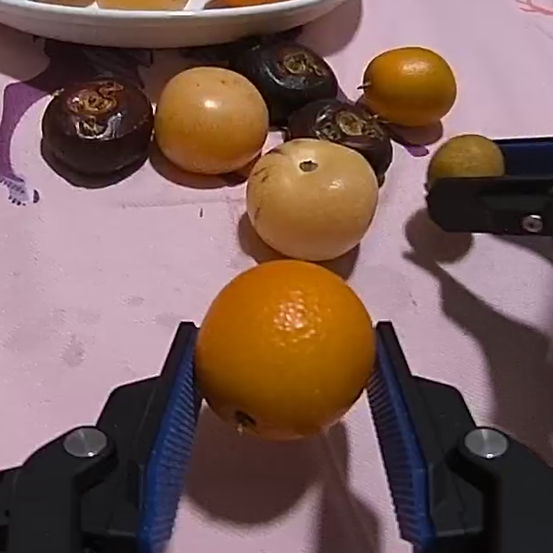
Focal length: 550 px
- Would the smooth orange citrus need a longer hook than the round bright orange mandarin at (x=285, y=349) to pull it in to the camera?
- yes
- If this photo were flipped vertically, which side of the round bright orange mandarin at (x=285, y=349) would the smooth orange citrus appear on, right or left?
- right
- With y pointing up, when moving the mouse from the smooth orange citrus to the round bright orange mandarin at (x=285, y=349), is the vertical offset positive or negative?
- negative
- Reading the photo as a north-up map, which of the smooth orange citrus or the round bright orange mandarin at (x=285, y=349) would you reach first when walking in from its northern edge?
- the smooth orange citrus
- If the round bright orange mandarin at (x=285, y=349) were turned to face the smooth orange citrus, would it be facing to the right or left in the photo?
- right
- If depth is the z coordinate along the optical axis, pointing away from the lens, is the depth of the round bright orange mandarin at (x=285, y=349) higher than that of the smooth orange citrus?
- no
